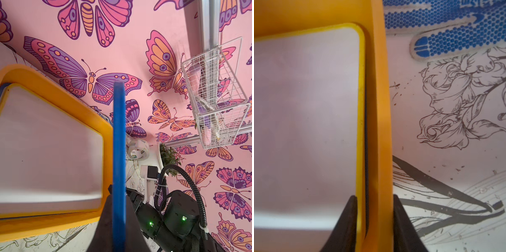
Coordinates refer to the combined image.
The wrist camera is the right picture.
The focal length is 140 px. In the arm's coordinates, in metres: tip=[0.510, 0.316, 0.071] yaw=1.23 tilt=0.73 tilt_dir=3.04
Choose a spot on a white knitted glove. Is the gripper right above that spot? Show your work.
White knitted glove: pixel (458, 26)
Where the gripper would land: (384, 189)
Offset right in the picture: about 0.084 m
Offset up in the picture: about 0.158 m
Picture right, in the arm's axes = (cos(yaw), sin(yaw)) = (cos(1.23), sin(1.23)) = (0.334, 0.942)
Picture up, in the arm's axes = (-sin(yaw), cos(yaw)) = (-0.942, 0.334)
Move = offset right * picture right + offset up * picture up = 0.084 * (0.334, 0.942) + 0.158 * (-0.942, 0.334) = (-0.121, 0.132) m
Goal = tip + move = (0.510, 0.316) + (-0.121, 0.132) = (0.389, 0.448) m
Distance to move = sqrt((-0.121)^2 + 0.132^2) = 0.179 m
Lined up (within 0.02 m)? 0.179 >= 0.02, so no
